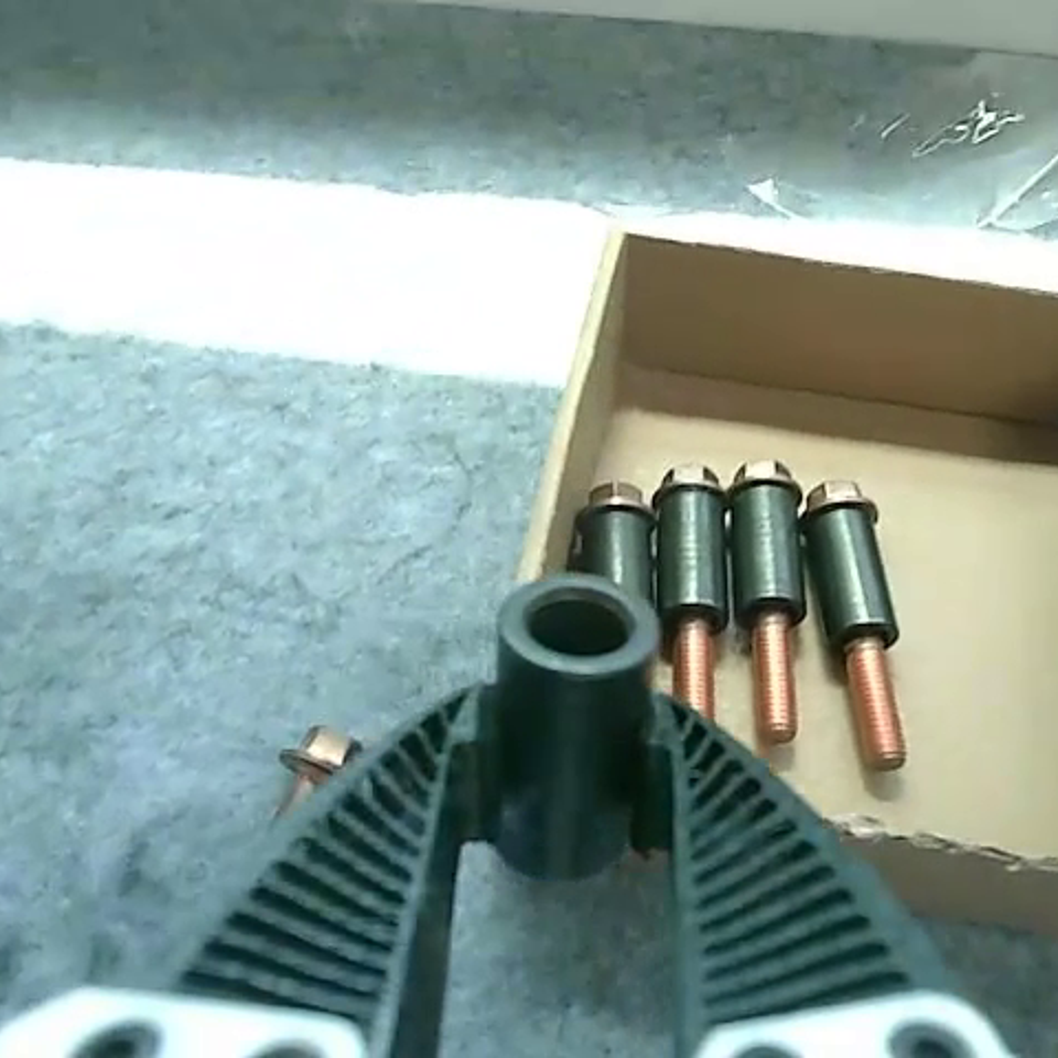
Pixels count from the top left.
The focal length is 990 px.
A ruler laid along the black sleeve would read about 37 millimeters.
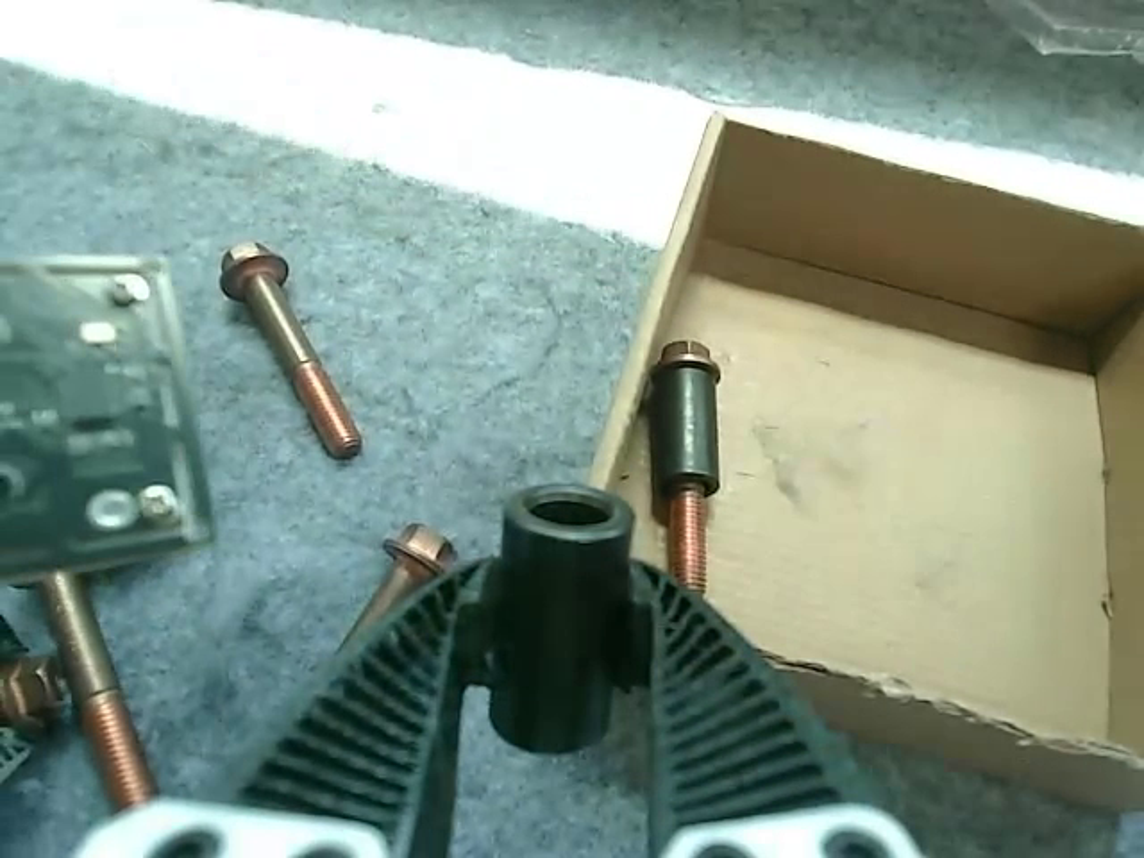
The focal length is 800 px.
A ruler laid along the upright dark sleeve would read about 39 millimeters.
